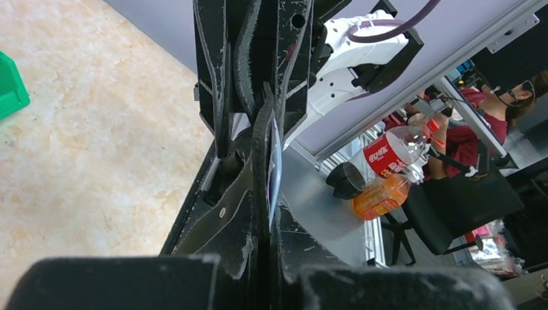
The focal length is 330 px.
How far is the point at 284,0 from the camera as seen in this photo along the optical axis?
188mm

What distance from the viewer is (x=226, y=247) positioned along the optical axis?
84 mm

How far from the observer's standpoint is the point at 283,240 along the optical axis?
88mm

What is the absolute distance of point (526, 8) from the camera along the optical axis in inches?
28.03

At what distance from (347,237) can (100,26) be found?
2.608ft

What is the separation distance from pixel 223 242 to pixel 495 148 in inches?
43.96

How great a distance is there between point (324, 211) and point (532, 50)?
671 millimetres

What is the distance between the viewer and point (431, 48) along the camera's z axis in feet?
2.611

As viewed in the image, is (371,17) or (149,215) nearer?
(371,17)

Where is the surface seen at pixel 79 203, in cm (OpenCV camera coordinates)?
(-28.8, 7.3, 48.2)

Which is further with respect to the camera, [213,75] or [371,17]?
[371,17]

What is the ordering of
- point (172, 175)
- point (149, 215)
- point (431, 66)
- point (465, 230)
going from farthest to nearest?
point (465, 230) > point (431, 66) > point (172, 175) > point (149, 215)

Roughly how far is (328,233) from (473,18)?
1.981 ft

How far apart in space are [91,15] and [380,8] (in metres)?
0.605

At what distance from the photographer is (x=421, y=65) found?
0.825 metres

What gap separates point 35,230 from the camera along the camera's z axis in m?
0.425

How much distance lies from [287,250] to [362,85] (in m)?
0.510

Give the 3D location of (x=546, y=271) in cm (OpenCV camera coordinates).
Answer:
(316.2, 135.4, 390.4)

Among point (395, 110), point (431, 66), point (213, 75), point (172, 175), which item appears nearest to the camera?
point (213, 75)

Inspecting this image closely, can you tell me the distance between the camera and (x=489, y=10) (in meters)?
0.731

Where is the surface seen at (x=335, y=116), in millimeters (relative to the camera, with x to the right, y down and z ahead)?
(174, -108, 947)

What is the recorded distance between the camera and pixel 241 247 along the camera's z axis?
84 millimetres

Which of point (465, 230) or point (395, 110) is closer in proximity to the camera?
point (395, 110)
